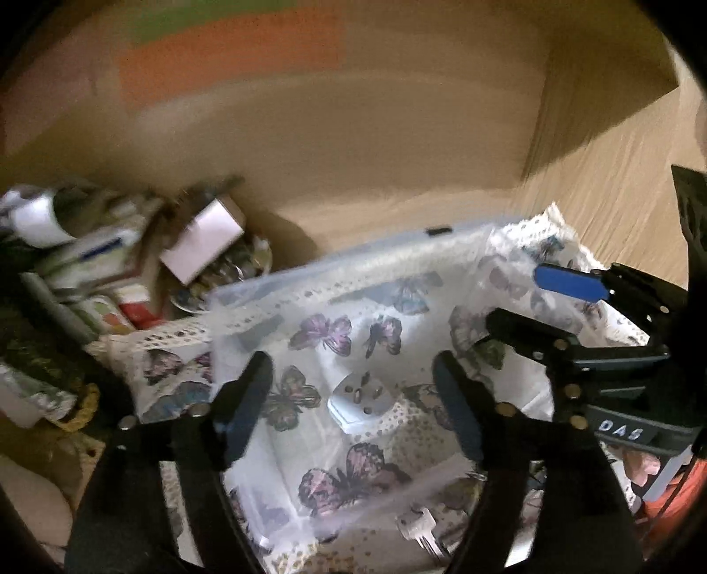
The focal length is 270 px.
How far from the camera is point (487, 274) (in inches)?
11.65

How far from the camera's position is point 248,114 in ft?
0.645

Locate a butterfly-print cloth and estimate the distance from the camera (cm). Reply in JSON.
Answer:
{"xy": [172, 366], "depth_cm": 18.9}

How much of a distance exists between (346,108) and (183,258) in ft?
0.675

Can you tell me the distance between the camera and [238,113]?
192 mm

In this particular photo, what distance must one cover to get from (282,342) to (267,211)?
14.2cm

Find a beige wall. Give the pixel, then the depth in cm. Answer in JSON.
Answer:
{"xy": [375, 132], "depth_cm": 25.7}

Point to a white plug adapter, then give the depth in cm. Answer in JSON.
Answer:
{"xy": [360, 399], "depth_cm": 16.8}

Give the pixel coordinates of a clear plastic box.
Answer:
(353,273)

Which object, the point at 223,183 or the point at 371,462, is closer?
the point at 371,462

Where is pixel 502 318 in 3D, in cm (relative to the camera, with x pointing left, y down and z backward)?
(-7.7, 1.7, -12.5)

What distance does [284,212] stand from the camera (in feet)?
0.938

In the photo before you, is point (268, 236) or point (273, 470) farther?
point (268, 236)

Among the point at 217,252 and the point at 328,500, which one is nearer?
the point at 328,500

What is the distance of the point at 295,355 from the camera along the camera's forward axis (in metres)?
0.222

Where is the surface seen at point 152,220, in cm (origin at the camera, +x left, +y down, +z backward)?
(16.1, -5.3, -16.9)

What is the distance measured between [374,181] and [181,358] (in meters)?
0.275

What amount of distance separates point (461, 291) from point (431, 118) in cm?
20.2

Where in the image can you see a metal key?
(420, 532)

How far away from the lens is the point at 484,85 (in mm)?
239

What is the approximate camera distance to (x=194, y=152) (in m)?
0.199

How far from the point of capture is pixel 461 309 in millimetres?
262
